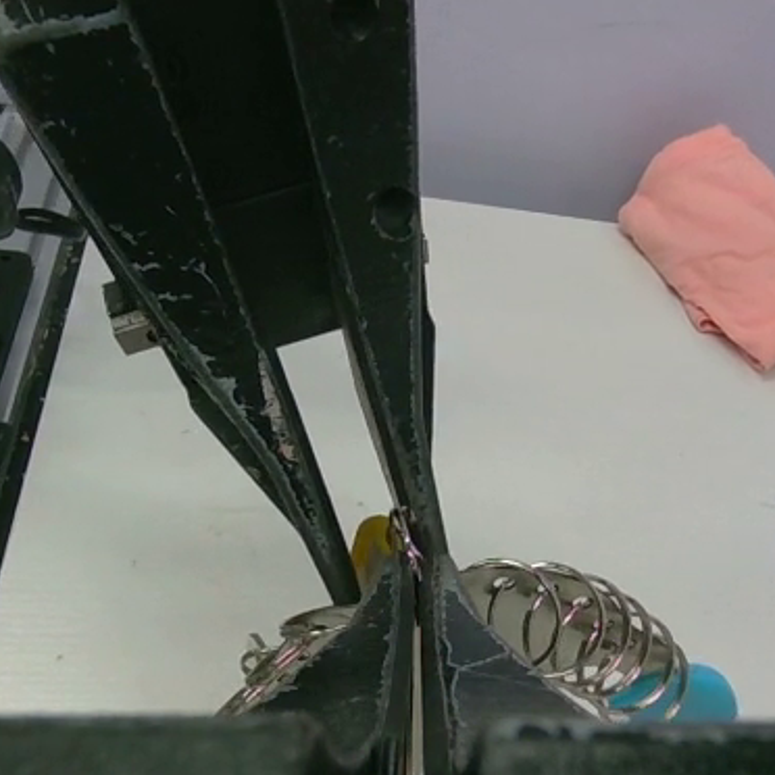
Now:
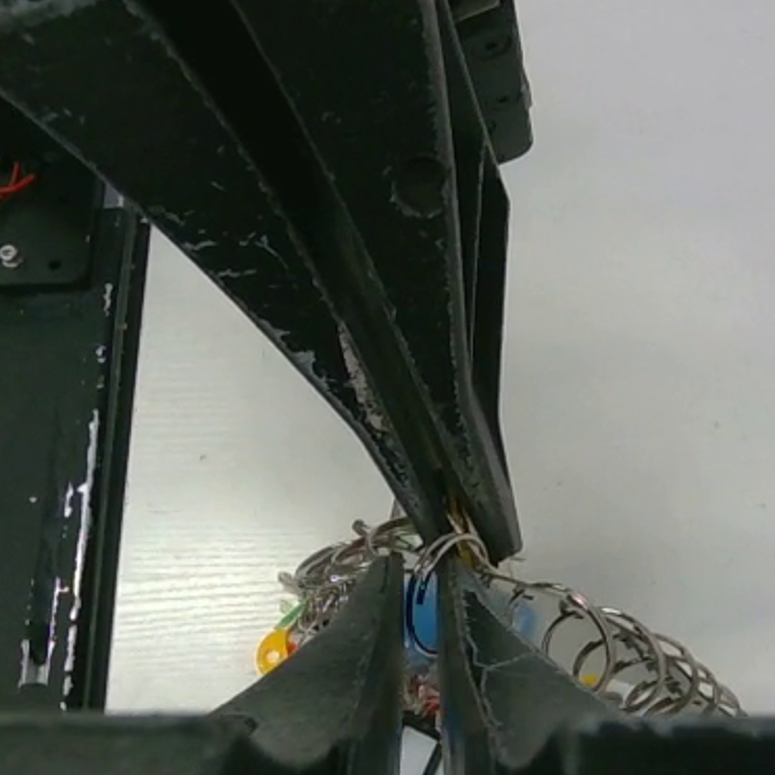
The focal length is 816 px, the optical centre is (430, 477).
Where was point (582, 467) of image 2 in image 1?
hidden
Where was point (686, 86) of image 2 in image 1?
[515, 372]
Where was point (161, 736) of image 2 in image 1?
on the gripper
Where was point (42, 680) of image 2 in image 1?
out of view
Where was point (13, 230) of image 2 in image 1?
out of view
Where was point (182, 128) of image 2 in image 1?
moved
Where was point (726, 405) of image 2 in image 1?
hidden
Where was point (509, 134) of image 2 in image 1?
moved
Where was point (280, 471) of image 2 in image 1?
[138, 675]
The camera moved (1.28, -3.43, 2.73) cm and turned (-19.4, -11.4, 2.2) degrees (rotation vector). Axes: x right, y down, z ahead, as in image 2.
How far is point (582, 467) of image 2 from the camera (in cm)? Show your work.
In image 1: hidden, so can't triangulate
Estimated depth: about 36.3 cm
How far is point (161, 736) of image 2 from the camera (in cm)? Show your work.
In image 1: it moves with the camera, so can't triangulate
Estimated depth: about 3.4 cm
